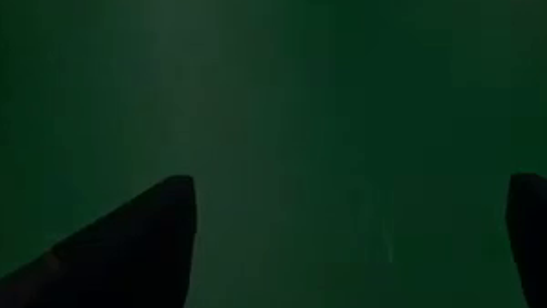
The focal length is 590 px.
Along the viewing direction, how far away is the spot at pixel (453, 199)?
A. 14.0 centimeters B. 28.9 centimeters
B

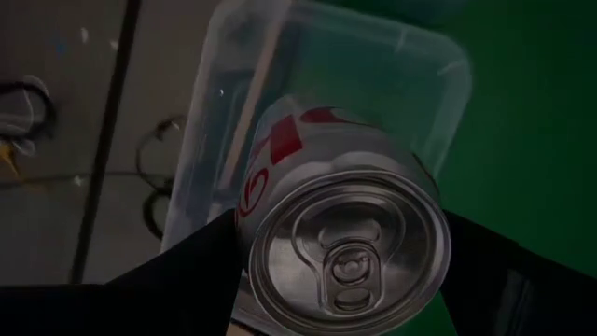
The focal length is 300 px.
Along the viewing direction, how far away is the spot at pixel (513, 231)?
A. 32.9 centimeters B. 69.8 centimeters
A

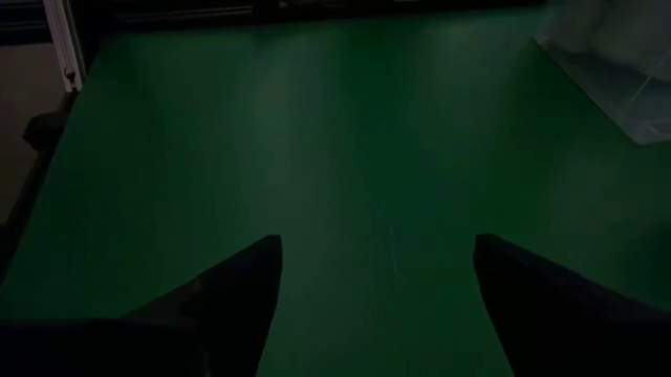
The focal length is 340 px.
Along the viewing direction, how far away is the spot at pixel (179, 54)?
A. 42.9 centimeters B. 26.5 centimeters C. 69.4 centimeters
A

